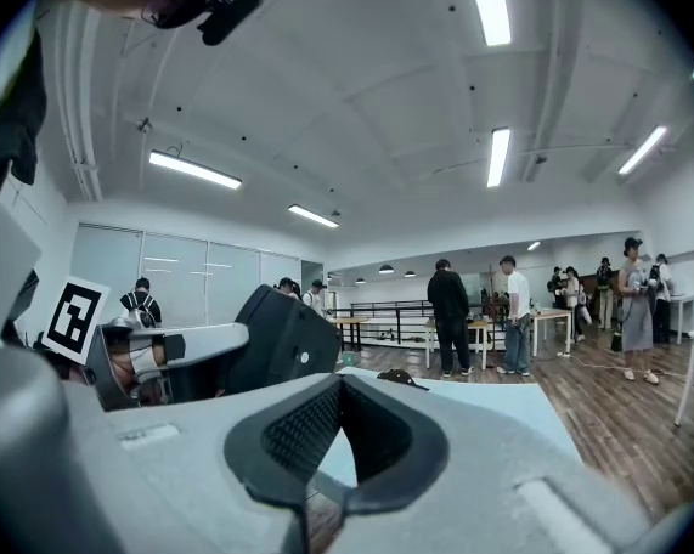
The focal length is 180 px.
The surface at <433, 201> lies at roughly 3.7 m from the camera.
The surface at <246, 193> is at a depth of 3.3 m.
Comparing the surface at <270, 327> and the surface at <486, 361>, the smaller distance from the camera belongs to the surface at <270, 327>.
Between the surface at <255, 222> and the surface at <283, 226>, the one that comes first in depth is the surface at <255, 222>.
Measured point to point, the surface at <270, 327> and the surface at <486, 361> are 3.6 m apart.
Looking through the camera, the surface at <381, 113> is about 2.0 m away.
